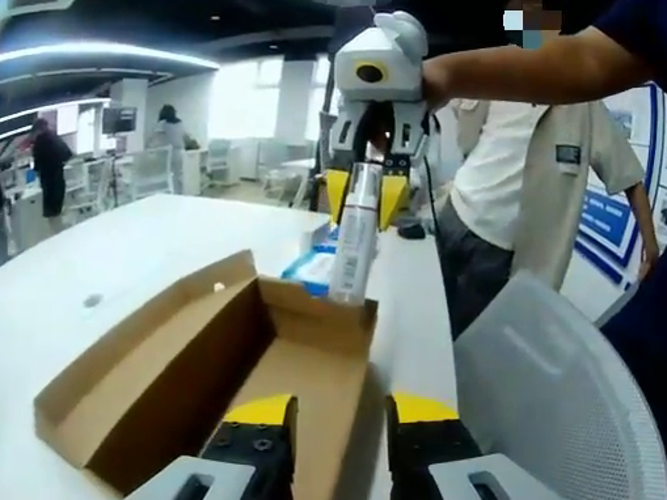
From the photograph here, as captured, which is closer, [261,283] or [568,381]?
[568,381]

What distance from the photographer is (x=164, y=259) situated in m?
0.524

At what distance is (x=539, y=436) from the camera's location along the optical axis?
16.0 centimetres

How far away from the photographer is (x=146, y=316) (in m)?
0.310

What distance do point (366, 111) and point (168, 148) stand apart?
3.007 meters

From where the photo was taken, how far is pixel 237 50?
4085 millimetres

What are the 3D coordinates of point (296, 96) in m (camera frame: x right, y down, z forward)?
(-0.692, -2.865, 4.527)

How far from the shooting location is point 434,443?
0.203ft

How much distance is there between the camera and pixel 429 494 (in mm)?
41

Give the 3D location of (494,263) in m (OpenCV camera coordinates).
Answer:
(0.460, 0.031, 0.694)

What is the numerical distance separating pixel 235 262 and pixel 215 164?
15.450ft

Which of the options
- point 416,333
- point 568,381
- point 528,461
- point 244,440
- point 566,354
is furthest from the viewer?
point 416,333

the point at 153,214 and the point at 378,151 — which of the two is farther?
the point at 153,214

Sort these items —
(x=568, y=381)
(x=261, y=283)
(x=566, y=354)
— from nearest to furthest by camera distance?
(x=568, y=381) → (x=566, y=354) → (x=261, y=283)

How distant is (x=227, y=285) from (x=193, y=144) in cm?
472.7

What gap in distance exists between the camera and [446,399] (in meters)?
0.279

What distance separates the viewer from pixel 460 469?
0.152 ft

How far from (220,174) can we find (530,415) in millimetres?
5068

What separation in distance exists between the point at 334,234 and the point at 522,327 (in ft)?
1.411

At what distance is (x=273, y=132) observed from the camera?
4781 millimetres

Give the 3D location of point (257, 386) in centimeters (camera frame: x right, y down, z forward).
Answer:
(-8.7, 15.2, 27.4)

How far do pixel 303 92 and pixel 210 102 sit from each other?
1.965m

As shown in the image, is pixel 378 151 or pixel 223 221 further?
pixel 223 221
